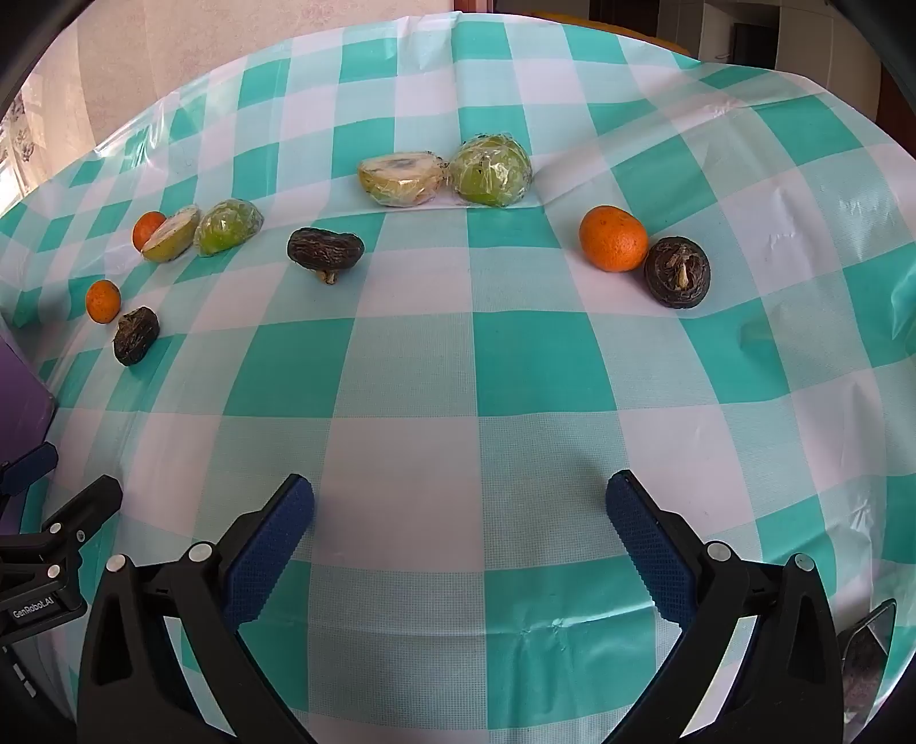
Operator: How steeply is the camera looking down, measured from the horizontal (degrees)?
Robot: 53
